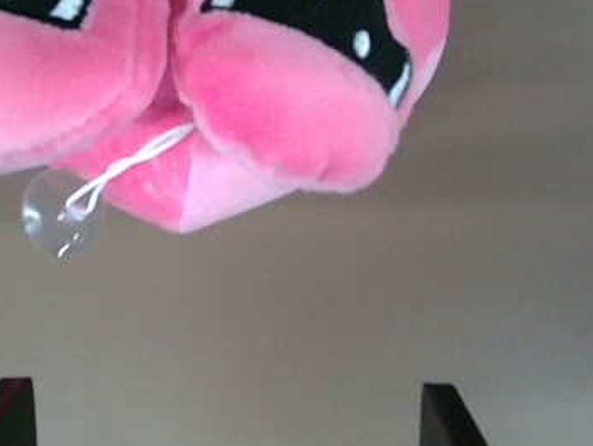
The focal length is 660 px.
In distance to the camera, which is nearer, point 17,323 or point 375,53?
point 375,53

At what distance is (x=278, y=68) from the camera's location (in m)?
0.14

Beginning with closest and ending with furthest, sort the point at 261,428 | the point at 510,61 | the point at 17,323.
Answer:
the point at 510,61
the point at 17,323
the point at 261,428

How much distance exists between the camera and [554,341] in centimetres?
41.8

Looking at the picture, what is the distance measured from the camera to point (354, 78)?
0.456 feet

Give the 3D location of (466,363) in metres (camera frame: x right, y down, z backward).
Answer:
(0.106, 0.087, -0.422)

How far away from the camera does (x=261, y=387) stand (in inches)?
16.54

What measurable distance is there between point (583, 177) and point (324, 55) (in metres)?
0.27

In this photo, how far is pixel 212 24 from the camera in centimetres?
13.8

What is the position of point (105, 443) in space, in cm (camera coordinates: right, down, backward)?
(-12.4, 14.2, -43.6)

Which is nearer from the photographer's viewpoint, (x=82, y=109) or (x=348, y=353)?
(x=82, y=109)

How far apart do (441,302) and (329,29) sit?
281mm

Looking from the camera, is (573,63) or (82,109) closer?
(82,109)

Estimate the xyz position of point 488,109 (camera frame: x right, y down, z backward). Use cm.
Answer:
(9.8, -5.8, -33.3)

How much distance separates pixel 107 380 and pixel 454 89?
26.8cm

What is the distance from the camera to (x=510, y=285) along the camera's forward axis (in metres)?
0.39

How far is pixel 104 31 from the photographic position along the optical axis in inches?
5.05

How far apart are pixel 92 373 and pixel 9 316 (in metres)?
0.06

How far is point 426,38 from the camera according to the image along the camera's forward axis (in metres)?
0.21

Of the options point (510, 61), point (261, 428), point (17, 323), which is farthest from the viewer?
point (261, 428)

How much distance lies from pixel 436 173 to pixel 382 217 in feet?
0.12

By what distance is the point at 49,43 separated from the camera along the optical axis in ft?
0.41

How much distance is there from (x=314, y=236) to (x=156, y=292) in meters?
0.10
